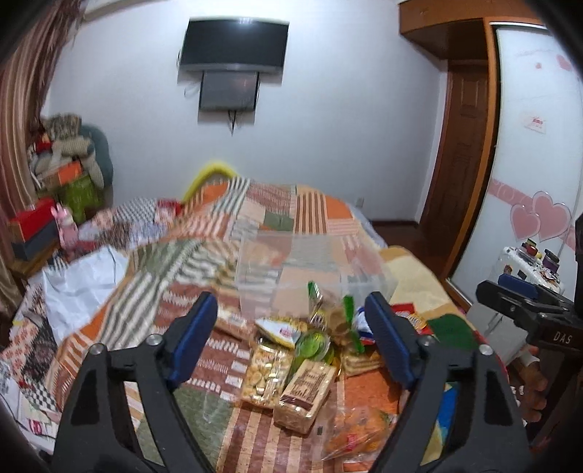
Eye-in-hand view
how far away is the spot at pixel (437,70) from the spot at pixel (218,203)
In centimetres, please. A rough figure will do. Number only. 258
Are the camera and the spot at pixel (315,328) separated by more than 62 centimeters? No
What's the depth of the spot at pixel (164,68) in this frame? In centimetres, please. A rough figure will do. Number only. 107
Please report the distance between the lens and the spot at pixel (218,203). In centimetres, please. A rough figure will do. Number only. 76
